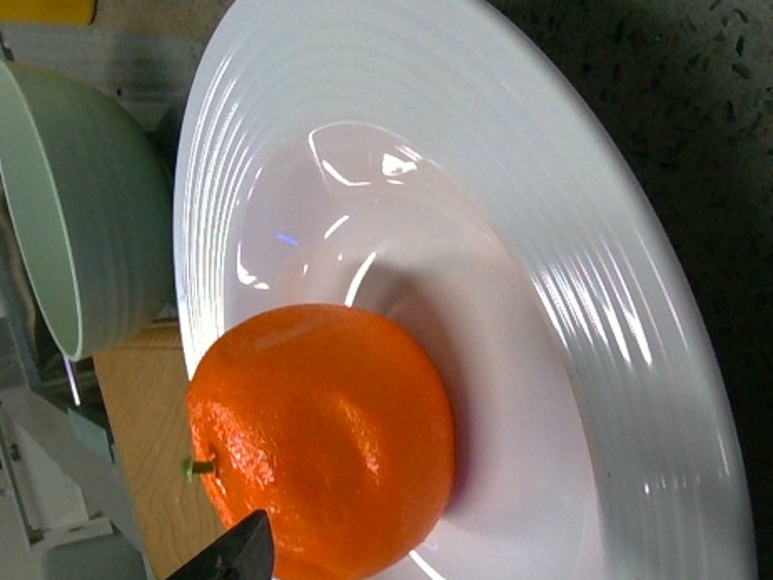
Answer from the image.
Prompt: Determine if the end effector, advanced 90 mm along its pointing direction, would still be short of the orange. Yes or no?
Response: no

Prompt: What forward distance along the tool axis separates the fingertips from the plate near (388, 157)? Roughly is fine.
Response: The plate near (388, 157) is 79 mm ahead.

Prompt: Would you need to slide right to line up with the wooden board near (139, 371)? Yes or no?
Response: no

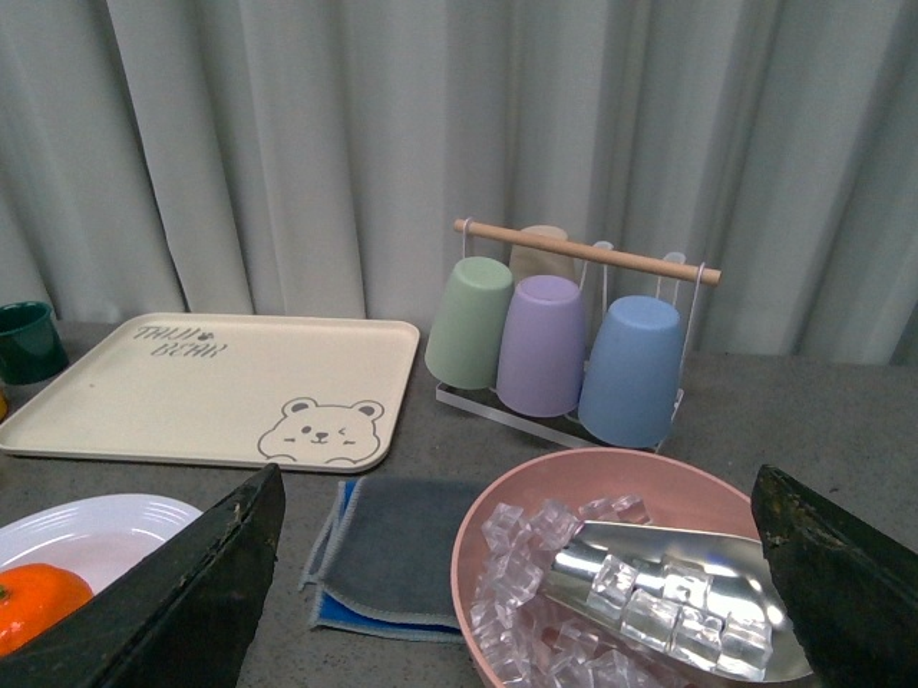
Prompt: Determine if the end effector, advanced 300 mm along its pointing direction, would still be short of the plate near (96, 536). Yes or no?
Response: no

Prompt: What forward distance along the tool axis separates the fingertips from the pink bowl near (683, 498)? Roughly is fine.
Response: The pink bowl is 203 mm ahead.

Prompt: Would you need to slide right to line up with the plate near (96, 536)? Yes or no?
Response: no

